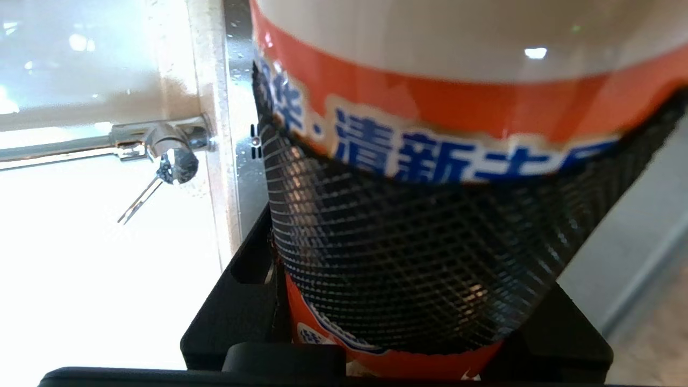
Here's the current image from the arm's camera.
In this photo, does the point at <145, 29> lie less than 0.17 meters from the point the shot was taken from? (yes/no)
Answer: No
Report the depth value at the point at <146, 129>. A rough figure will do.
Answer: 40 centimeters
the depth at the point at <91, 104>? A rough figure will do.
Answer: 41 centimeters
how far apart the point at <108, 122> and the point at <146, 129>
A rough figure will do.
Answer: 6 centimeters
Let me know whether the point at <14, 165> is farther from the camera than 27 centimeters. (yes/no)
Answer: Yes
